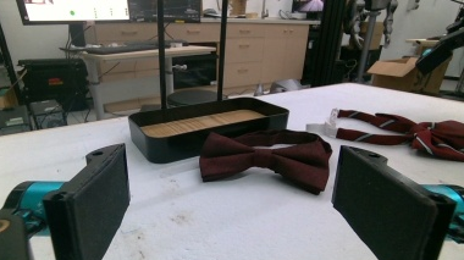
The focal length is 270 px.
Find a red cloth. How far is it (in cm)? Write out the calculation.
Location: (299, 161)
Edges: (201, 150), (328, 164)
Size in the image = sqrt((328 - 201)^2 + (164 - 150)^2) = 128 px
Real size: about 12.2 cm
Depth = focal length * real size / size in the image = 270 * 12.2 / 128 = 25.7 cm
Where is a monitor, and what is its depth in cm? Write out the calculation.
Location: (40, 11)
Edges: (20, 12), (128, 12)
Size in the image = 128 - 20 = 108 px
Real size: about 58.6 cm
Depth = focal length * real size / size in the image = 270 * 58.6 / 108 = 146.5 cm
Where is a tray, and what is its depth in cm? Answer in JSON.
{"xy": [171, 138], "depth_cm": 27.5}
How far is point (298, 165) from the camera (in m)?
0.24
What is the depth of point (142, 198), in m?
0.23
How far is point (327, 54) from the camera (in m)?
1.60
